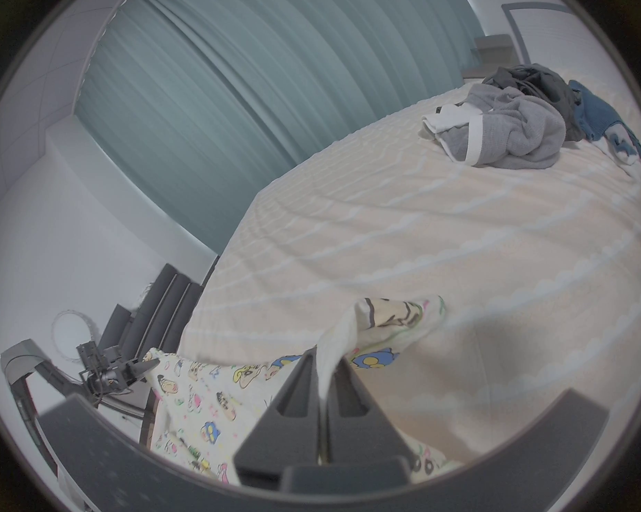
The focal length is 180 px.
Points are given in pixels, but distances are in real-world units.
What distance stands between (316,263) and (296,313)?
0.094 m

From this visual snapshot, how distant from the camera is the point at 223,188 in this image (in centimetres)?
148.2

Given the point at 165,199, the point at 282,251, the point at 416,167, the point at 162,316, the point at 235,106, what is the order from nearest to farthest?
the point at 416,167, the point at 282,251, the point at 235,106, the point at 162,316, the point at 165,199

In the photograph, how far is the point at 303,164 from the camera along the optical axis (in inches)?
35.55

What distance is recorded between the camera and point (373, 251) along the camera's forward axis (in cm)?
25.5

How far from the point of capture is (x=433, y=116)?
0.293 m

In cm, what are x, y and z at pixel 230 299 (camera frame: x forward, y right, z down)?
(42.5, -23.3, 11.2)

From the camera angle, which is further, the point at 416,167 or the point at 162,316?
the point at 162,316

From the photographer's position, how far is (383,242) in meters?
0.254

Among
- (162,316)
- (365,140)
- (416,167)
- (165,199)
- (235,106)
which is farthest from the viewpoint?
(165,199)

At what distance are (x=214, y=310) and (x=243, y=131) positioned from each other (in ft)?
4.174

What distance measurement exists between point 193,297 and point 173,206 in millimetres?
1038

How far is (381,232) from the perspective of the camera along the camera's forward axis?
26.7cm

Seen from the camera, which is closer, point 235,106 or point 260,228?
point 260,228

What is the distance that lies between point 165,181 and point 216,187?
61.2cm

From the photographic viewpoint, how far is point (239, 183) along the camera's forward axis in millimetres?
1439

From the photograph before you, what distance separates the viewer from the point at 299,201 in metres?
0.556

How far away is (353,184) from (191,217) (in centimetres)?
204.7

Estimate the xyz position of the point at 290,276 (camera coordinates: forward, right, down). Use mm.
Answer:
(332, -56, 38)

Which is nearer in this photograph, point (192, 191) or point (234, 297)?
point (234, 297)

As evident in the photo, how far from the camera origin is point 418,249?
21.2 cm

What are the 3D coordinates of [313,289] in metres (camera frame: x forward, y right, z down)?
(0.276, -0.010, 0.053)

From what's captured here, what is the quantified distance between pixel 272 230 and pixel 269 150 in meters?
0.998
